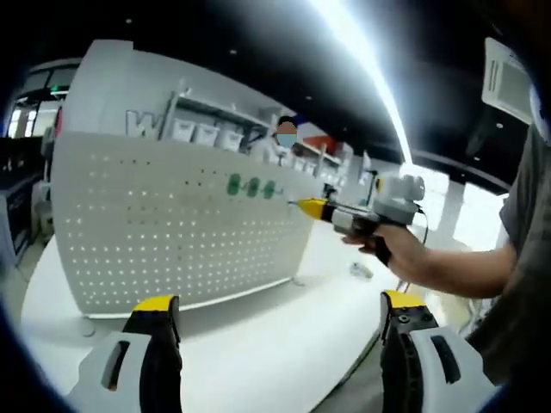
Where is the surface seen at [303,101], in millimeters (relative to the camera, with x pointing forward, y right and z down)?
(3092, 491, -2135)

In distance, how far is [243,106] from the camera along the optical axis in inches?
110.31

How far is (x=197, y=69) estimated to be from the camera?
201.2 cm

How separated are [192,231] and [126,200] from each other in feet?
0.476

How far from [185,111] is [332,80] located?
2.270 meters

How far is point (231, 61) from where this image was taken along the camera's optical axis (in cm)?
202.8

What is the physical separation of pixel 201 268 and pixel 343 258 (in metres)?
0.841

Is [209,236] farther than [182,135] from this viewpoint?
No

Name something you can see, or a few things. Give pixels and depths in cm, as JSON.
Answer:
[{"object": "white tabletop", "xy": [275, 335], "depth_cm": 36.7}]

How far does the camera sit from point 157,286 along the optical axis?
0.990 feet

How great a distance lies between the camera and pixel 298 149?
3739mm

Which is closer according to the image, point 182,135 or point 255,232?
point 255,232

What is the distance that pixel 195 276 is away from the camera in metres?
0.364

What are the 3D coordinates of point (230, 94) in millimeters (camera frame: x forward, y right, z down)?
(2556, -808, -1958)

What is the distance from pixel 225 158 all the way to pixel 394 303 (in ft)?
1.125

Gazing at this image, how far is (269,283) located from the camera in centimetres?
57.3

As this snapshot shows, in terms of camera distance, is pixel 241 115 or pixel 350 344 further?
pixel 241 115

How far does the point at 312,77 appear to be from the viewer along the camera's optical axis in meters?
2.293
